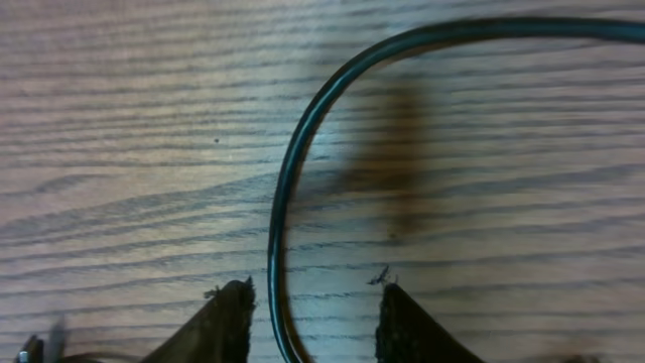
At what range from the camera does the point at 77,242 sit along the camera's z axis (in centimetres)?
13.4

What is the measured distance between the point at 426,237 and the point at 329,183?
39 millimetres

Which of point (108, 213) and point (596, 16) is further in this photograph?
point (108, 213)

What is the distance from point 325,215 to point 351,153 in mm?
24

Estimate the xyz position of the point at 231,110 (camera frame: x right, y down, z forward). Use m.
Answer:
(-0.030, -0.024, 0.113)

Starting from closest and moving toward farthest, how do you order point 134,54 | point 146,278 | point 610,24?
point 610,24
point 134,54
point 146,278

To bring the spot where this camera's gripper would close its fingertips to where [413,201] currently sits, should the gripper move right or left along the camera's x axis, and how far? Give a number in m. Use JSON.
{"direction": "right", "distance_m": 0.032}

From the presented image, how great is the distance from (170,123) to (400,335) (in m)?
0.100

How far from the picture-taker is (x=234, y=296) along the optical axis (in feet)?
0.259

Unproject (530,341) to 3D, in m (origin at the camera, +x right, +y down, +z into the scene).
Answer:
(0.076, 0.058, 0.117)

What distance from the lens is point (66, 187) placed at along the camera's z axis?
0.128 meters

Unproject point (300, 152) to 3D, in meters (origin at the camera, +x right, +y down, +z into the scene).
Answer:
(-0.006, -0.009, 0.112)

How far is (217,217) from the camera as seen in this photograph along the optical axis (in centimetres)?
12.3

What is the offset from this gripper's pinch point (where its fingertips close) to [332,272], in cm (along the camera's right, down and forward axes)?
(0.5, 0.0, 2.7)

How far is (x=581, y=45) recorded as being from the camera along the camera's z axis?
0.094 m

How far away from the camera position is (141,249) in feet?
0.428

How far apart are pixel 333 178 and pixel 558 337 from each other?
0.322 feet

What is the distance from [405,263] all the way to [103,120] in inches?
4.81

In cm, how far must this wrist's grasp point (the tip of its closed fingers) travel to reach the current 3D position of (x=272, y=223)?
3.5

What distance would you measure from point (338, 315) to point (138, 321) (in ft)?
0.283

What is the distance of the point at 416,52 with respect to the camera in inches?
3.96

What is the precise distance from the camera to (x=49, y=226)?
13.4 centimetres

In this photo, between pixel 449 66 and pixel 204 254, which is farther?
pixel 204 254

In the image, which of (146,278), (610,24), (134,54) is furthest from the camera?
(146,278)

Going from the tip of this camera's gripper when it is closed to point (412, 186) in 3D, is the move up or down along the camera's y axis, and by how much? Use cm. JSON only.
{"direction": "up", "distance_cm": 3.3}

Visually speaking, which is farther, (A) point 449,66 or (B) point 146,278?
(B) point 146,278

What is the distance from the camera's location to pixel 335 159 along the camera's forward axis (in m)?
0.112
